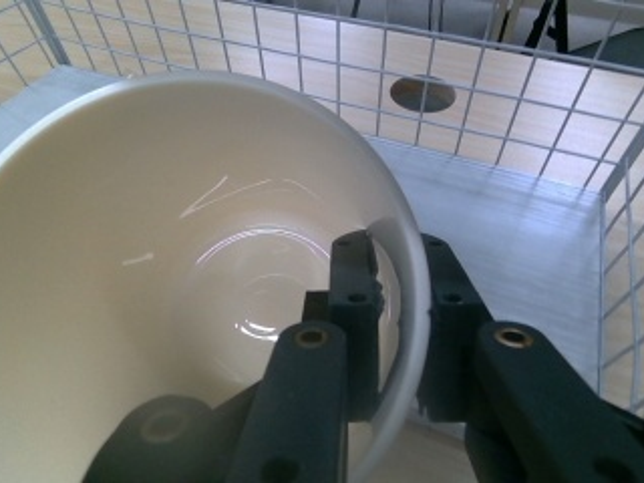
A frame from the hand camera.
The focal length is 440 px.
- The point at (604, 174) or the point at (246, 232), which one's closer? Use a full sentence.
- The nearer to the camera, of the point at (246, 232) and the point at (604, 174), is the point at (246, 232).
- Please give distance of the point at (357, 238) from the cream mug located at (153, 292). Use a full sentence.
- The actual distance between the point at (357, 238) and the cream mug located at (153, 292) is close to 3.9 in.
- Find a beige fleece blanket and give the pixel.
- I can't tell, because I don't see any beige fleece blanket.
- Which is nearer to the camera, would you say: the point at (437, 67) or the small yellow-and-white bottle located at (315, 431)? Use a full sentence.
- This photo doesn't show any small yellow-and-white bottle.
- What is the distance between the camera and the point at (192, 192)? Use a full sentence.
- The distance between the lens and the point at (192, 192) is 6.4 in.
